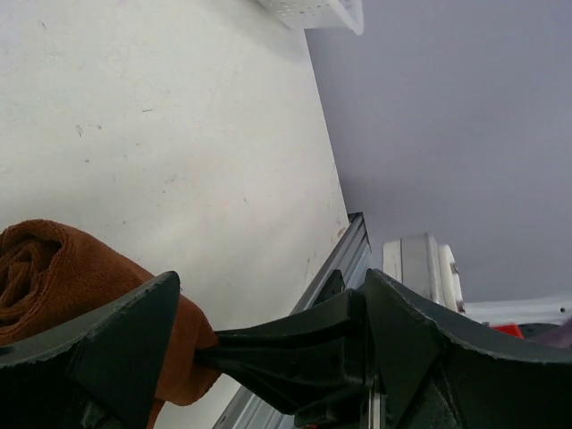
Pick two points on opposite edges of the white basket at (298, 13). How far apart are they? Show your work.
True span ≈ 12.6 cm
Edge pixels: (278, 17), (362, 17)
Span in the image = 362 - 278 = 84 px
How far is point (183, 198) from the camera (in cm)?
30.6
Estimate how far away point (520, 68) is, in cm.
53.3
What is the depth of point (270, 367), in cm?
20.8
